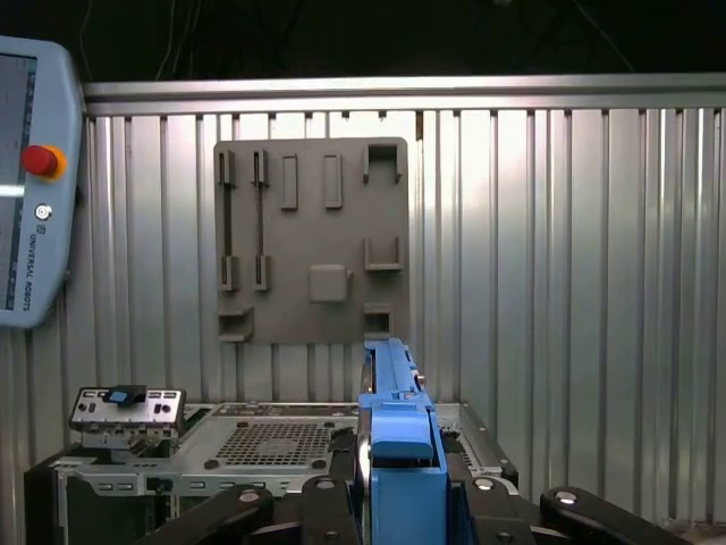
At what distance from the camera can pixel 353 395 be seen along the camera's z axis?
0.492m

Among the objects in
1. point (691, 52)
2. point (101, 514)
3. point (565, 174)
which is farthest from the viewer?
point (691, 52)

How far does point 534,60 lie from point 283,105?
3.572 ft

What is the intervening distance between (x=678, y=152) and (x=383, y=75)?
98.4cm

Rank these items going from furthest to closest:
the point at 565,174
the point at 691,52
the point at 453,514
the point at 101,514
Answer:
the point at 691,52 > the point at 565,174 > the point at 101,514 > the point at 453,514

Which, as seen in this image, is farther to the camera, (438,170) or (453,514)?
(438,170)

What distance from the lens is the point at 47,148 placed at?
45.1 cm

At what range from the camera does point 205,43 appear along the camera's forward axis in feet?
4.348

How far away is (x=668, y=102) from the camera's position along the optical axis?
476mm

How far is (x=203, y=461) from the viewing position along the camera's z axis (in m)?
0.344

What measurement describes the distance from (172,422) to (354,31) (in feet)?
4.147

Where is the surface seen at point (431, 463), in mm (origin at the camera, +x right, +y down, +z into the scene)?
(20, 55, 132)

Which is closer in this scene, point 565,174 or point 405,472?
point 405,472

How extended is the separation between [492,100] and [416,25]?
977mm

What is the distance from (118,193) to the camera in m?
0.489

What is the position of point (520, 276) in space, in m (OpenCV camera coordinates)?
(0.170, -0.002, 0.484)

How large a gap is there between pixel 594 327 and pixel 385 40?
111.8 centimetres

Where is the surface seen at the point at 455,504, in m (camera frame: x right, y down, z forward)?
(0.025, 0.062, 0.122)

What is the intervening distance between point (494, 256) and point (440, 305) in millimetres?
79

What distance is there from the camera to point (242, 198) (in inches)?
18.81

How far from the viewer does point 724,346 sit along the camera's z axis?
48.1 cm

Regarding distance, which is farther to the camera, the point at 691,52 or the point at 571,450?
the point at 691,52

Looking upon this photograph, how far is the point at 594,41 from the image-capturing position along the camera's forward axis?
1.283 meters
